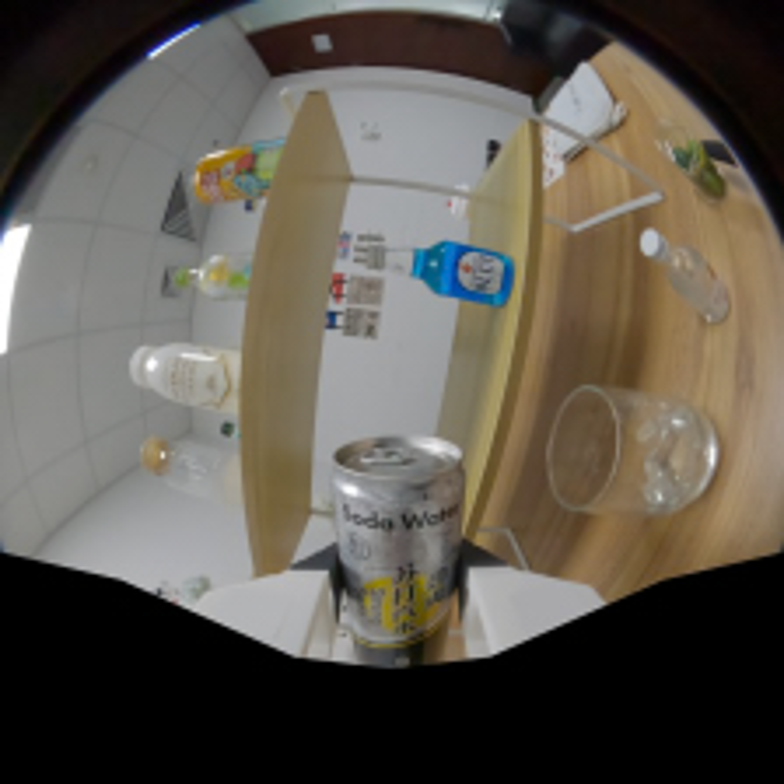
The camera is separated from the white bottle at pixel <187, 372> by eight inches.
